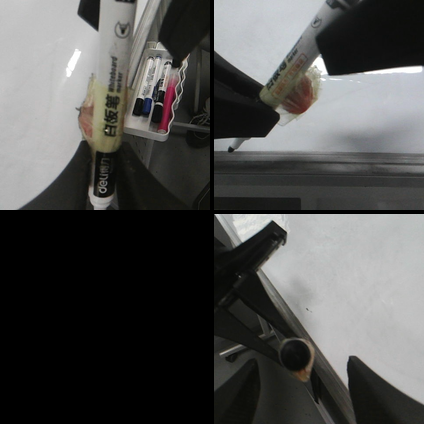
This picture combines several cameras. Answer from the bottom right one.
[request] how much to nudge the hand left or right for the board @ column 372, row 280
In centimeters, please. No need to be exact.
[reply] Close to 8 centimeters to the right.
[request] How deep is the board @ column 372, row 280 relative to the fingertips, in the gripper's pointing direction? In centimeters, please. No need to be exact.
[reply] About 15 centimeters, forward only.
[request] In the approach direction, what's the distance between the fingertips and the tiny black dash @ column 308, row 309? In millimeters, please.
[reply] 185 millimeters ahead.
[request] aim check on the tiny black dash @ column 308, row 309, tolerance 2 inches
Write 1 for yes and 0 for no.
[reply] 1
